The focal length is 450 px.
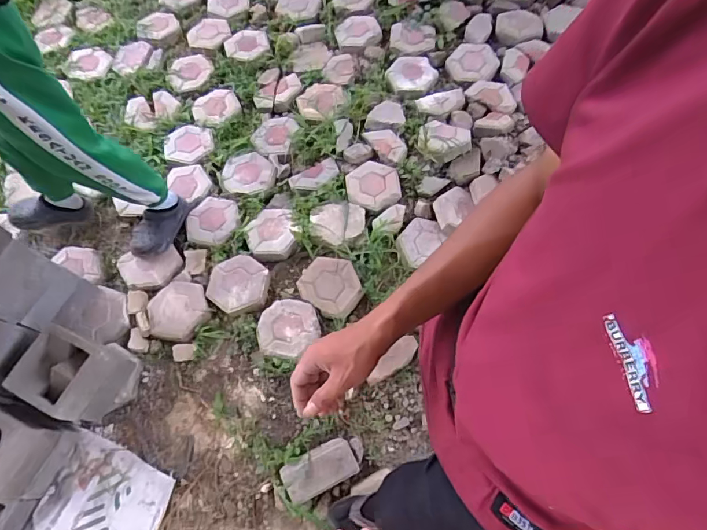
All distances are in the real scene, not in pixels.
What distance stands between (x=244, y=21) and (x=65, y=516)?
2.051 meters

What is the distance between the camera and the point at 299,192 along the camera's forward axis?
168.9 cm

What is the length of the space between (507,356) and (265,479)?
1.170 metres

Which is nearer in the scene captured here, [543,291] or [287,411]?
[543,291]

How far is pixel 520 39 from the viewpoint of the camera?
207.2 cm

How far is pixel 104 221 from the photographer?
1.686 meters

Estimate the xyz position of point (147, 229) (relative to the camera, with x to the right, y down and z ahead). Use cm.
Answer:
(-71.5, -12.3, 155.3)

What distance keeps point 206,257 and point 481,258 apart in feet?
4.256

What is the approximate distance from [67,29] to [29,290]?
1392mm

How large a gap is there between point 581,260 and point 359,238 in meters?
1.309

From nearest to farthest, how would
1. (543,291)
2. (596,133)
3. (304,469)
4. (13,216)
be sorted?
1. (596,133)
2. (543,291)
3. (304,469)
4. (13,216)

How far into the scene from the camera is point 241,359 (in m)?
1.438

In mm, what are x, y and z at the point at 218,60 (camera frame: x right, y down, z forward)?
(-591, -894, 1959)

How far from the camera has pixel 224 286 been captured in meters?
1.520

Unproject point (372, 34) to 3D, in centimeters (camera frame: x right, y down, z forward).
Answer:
(8.9, -105.5, 205.0)

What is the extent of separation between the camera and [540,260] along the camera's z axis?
11.36 inches

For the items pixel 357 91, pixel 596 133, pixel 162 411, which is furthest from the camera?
pixel 357 91

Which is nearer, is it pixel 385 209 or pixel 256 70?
pixel 385 209

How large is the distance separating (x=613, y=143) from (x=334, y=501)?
4.259 ft

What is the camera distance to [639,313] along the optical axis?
0.215m

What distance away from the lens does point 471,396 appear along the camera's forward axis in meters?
0.410

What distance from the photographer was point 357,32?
2.070m

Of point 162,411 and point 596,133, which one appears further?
point 162,411
